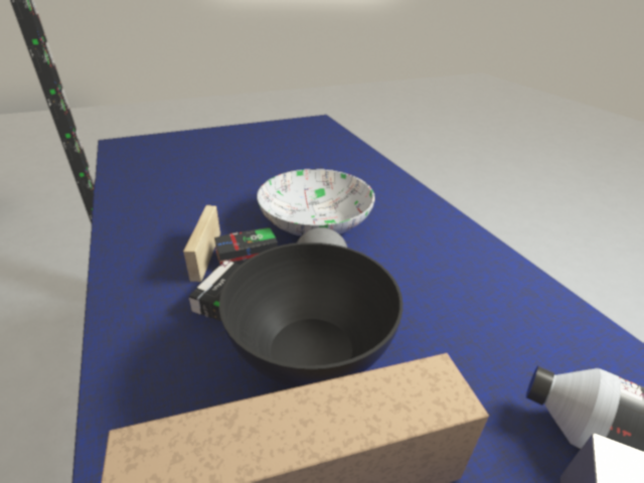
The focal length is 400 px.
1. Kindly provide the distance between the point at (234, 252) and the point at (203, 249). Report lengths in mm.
39 millimeters
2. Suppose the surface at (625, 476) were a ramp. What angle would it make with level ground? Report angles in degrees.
0 degrees
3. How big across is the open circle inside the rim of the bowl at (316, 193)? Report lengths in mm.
168 millimeters
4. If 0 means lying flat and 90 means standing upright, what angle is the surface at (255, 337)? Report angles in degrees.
52 degrees
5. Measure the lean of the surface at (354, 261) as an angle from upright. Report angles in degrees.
9 degrees
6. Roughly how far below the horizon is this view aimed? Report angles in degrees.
35 degrees
